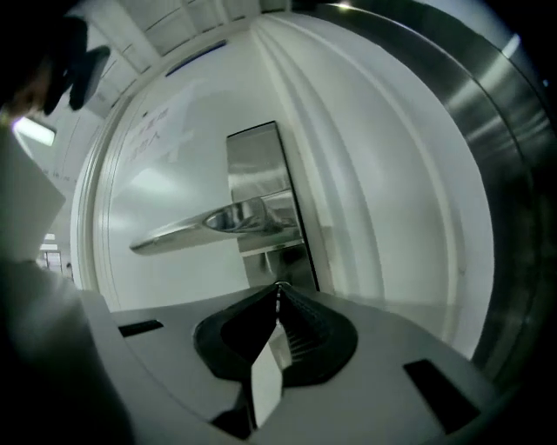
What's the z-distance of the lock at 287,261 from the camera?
127 millimeters or so.
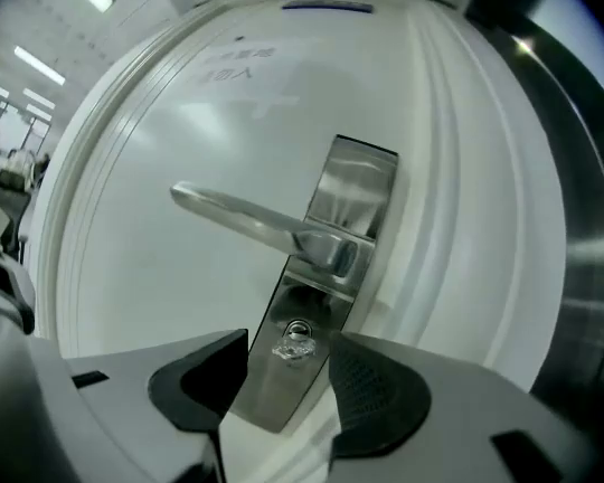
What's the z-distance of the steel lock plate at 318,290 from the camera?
144 millimeters or so.
